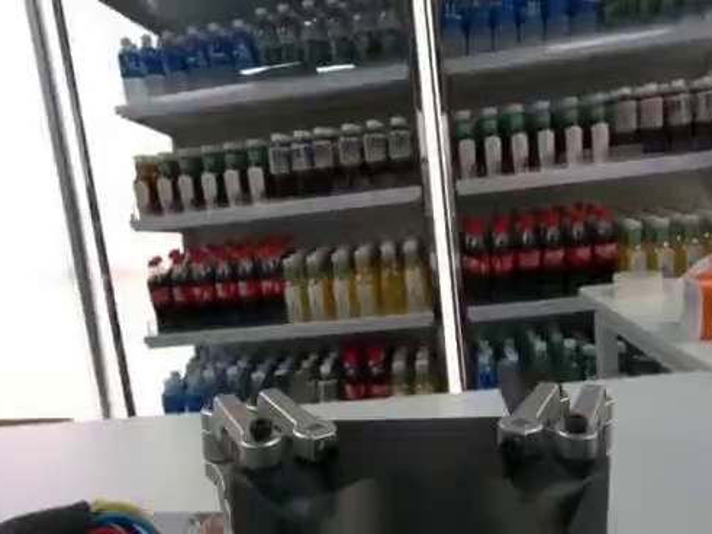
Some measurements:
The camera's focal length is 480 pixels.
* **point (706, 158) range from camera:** 4.0ft
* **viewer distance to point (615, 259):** 4.2ft
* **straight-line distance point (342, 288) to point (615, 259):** 2.5ft
